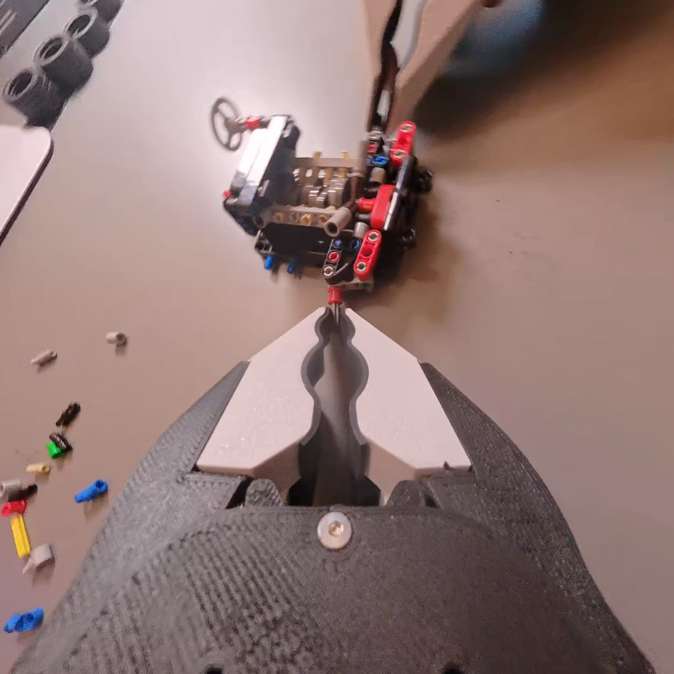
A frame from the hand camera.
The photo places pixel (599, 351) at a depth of 12.4 centimeters.
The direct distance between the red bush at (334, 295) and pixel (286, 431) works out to 8.4 centimeters.
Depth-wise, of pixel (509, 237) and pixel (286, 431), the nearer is pixel (286, 431).
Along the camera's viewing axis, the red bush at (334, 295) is 14.2 centimeters out.
